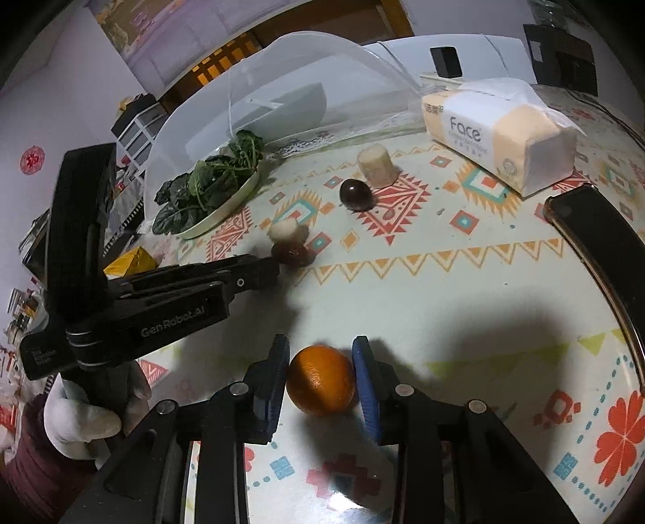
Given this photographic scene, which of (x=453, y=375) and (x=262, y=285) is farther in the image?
(x=262, y=285)

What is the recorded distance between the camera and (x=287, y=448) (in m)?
0.111

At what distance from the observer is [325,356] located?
10.8 cm

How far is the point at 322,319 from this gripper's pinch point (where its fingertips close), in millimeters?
27

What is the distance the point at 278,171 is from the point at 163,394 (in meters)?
0.311

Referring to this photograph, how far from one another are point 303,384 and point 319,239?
12.6 centimetres

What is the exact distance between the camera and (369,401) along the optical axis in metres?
0.077

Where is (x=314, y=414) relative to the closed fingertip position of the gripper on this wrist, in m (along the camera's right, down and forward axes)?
(-0.003, 0.028, -0.024)

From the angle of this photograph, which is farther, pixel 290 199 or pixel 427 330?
pixel 290 199

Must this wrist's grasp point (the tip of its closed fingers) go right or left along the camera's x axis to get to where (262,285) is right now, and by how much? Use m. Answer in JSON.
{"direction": "left", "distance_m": 0.041}

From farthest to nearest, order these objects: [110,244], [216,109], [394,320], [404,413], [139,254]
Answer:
[110,244] → [216,109] → [139,254] → [394,320] → [404,413]

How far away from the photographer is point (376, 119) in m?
0.258

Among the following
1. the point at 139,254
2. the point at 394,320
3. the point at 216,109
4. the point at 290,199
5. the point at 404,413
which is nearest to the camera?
the point at 404,413

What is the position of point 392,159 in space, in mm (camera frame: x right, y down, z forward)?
(78, -126, 231)

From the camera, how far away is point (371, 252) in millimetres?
170

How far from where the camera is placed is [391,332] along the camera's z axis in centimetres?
13.0

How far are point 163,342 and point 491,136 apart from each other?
23.6 cm

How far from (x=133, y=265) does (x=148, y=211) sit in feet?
0.993

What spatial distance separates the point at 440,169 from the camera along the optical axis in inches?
7.61

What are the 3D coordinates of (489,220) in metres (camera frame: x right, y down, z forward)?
(0.120, -0.041, 0.141)

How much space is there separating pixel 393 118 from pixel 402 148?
49mm

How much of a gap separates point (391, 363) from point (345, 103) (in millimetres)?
309

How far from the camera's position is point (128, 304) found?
86 millimetres

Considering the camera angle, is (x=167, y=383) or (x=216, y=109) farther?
(x=216, y=109)

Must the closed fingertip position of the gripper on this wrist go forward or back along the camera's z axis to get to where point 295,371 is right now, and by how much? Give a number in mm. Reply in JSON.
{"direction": "back", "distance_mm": 23}

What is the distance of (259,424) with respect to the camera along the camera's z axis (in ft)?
0.223

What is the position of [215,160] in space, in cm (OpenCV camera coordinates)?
(-14.3, -16.3, 29.2)
